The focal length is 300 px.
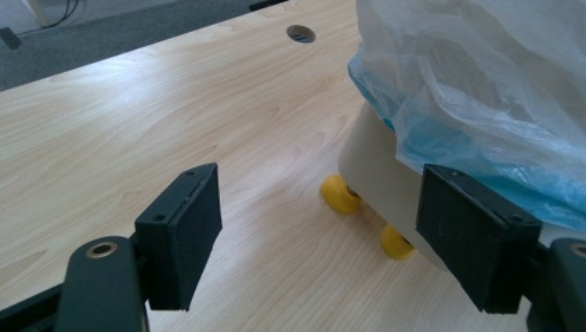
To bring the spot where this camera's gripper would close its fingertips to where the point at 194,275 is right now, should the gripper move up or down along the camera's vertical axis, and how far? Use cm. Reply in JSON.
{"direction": "down", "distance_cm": 2.1}

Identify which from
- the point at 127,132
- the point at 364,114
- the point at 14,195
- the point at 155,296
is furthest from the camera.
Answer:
the point at 127,132

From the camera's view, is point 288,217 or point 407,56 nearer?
point 407,56

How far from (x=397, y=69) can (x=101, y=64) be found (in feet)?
1.248

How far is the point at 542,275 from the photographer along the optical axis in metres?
0.063

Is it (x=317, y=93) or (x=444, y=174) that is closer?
(x=444, y=174)

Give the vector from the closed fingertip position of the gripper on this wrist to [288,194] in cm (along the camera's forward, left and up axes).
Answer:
(20.7, 1.5, -2.2)

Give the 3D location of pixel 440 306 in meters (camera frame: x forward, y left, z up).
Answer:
(0.287, -0.142, -0.135)

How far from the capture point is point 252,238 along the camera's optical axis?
28.6cm

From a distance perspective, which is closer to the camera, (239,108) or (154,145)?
(154,145)

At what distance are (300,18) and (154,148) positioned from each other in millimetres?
347

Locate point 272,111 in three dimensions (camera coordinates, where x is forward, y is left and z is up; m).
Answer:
(0.382, 0.025, 0.070)

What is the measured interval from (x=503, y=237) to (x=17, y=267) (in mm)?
318

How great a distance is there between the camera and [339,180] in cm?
31.7

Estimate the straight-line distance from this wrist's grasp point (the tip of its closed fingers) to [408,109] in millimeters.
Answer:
50

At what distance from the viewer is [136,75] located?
0.368 metres

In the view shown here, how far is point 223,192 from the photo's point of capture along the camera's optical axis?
30.5cm

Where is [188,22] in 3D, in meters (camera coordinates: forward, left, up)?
(1.496, 0.522, 0.718)

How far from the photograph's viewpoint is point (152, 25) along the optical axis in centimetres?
142.8

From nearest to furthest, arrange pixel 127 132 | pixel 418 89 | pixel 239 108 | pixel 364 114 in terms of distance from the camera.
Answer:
pixel 418 89 → pixel 364 114 → pixel 127 132 → pixel 239 108

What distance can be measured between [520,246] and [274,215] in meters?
0.249

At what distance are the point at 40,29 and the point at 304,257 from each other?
1.609m

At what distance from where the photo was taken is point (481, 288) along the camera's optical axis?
0.235 ft

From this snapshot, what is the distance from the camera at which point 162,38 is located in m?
1.393

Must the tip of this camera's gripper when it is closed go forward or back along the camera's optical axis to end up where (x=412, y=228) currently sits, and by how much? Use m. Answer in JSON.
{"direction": "forward", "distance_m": 0.111}

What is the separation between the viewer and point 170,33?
1.421m

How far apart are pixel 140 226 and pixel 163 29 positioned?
1.623 m
